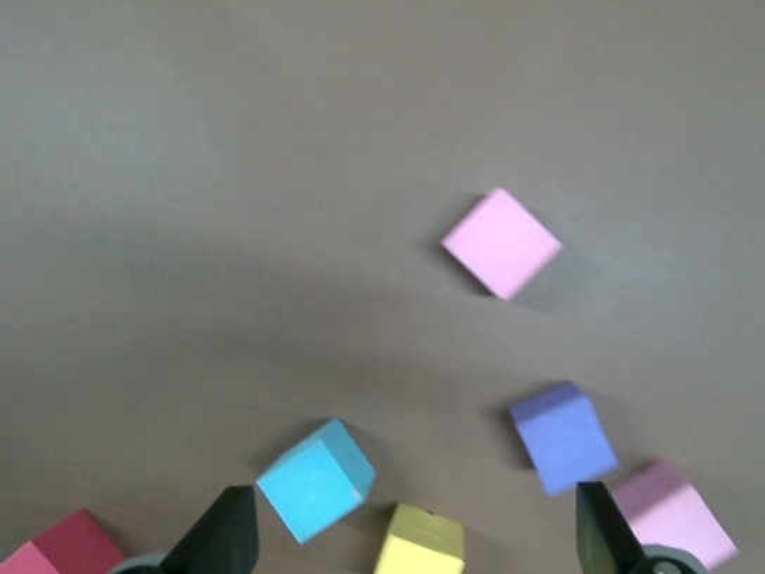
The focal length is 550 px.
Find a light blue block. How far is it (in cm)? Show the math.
Pixel: (319, 480)
Edges: (276, 511), (360, 452)
Size in the image = √((360 - 276)² + (511 - 452)²) = 103 px
True size ≈ 7.7 cm
Distance = focal length · true size / size in the image = 550 · 7.7 / 103 = 41.1 cm
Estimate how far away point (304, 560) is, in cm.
47.2
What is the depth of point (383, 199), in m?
0.458
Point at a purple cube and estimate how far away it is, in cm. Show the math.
Pixel: (557, 424)
Edges: (529, 453), (599, 421)
Size in the image = √((599 - 529)² + (453 - 421)²) = 77 px
True size ≈ 5.8 cm
Distance = focal length · true size / size in the image = 550 · 5.8 / 77 = 41.4 cm
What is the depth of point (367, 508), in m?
0.470
